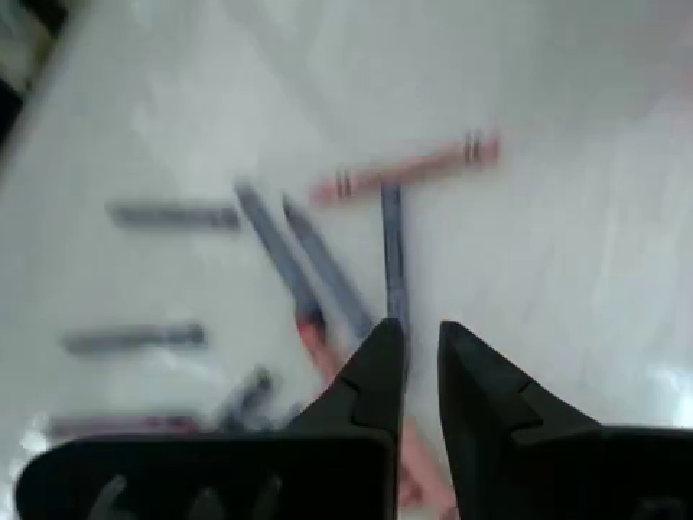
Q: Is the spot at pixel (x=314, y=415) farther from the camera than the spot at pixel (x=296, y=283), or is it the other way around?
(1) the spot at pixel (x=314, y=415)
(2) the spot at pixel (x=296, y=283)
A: (2)
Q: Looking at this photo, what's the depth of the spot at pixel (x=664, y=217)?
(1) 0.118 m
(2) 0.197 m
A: (2)
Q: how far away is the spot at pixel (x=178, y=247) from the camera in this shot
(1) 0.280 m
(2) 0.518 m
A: (1)
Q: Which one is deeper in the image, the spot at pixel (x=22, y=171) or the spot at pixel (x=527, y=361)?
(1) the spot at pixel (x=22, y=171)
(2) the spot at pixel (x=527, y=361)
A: (1)
